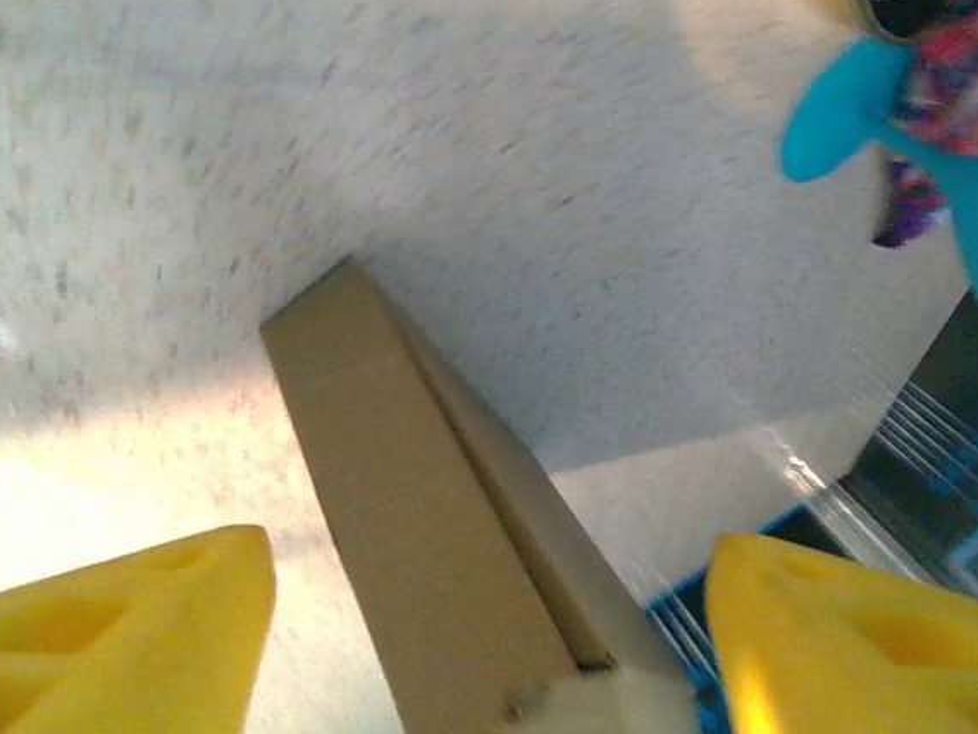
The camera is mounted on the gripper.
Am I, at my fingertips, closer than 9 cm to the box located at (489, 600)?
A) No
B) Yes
B)
